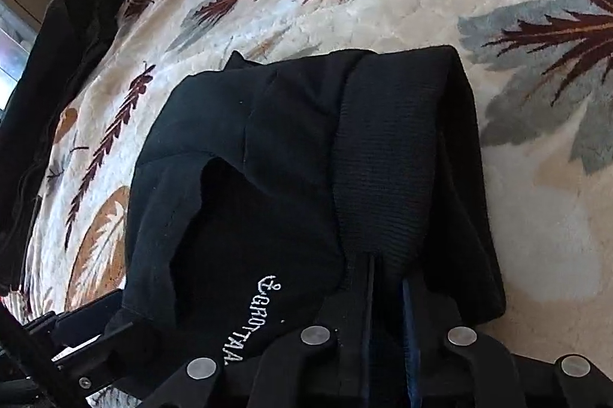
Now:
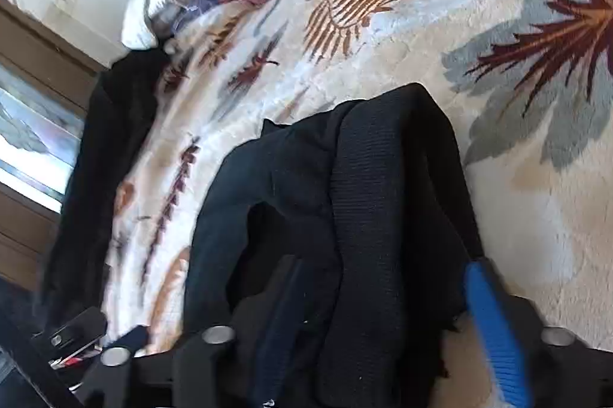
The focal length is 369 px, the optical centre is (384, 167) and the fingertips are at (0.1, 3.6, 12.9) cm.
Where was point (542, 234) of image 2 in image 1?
[565, 242]
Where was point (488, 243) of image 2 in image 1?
[500, 243]
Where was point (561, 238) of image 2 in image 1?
[586, 250]
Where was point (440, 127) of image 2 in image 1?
[465, 101]
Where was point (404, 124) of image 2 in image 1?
[439, 93]
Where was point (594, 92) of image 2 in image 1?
out of view
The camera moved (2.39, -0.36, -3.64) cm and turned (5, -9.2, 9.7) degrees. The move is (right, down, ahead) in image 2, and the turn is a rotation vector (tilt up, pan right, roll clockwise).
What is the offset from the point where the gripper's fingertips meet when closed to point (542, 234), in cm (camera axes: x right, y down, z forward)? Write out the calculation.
Same point in image 1: (565, 242)
Lens distortion: large, but it has little effect on this depth
Corrected for the turn = (565, 242) rotated by (-5, 9.2, -9.7) degrees = (665, 245)
Disparity in x = 665 - 542 = 123 px
Pixels from centre = 665 - 384 = 281 px
Depth = (focal length · move right - pixels from centre · move ahead) / disparity = (369 · 2.39 - 281 · (-3.64)) / 123 = (881.91 - (-1022.84)) / 123 = 1904.75 / 123 = 15.5 cm
Right of the camera ≈ 7.1 cm
Down from the camera ≈ 3.0 cm
From the fingertips = (right, down, depth) - fingertips = (7.1, 3.0, 15.5) - (0.1, 3.6, 12.9) = (7.0, -0.6, 2.6) cm
Would closing now pinch that exact spot? no
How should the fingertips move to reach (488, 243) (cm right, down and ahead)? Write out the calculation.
Same point in image 1: (500, 243)
Lens distortion: small
Corrected for the turn = (500, 243) rotated by (-5, 9.2, -9.7) degrees = (588, 256)
Disparity in x = 588 - 488 = 100 px
Pixels from centre = 588 - 384 = 204 px
Depth = (focal length · move right - pixels from centre · move ahead) / disparity = (369 · 2.39 - 204 · (-3.64)) / 100 = (881.91 - (-742.56)) / 100 = 1624.47 / 100 = 16.2 cm
Right of the camera ≈ 4.8 cm
Down from the camera ≈ 3.5 cm
From the fingertips = (right, down, depth) - fingertips = (4.8, 3.5, 16.2) - (0.1, 3.6, 12.9) = (4.7, -0.1, 3.3) cm
Would closing now pinch that exact spot? no
